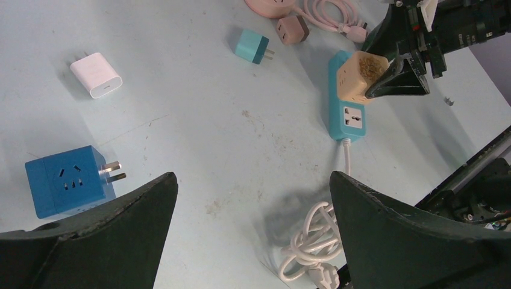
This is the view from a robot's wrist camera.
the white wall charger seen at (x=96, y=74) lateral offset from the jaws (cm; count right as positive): -20
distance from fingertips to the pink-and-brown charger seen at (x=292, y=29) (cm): 37
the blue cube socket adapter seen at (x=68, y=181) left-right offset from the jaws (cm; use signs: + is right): -19
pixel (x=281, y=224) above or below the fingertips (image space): below
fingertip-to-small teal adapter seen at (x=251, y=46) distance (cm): 31
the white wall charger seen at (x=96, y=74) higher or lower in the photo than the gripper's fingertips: higher
